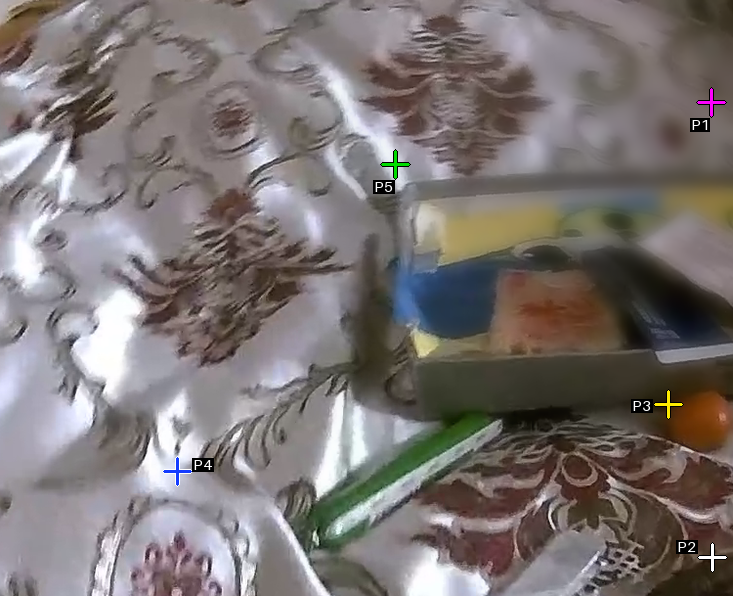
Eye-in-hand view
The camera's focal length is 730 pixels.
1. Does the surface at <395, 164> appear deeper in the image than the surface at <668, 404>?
Yes
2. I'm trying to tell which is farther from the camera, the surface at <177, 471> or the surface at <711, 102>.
The surface at <711, 102>
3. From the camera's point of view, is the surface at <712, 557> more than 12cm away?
Yes
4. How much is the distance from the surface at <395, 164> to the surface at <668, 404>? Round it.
31cm
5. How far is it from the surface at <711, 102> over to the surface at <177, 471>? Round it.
60cm
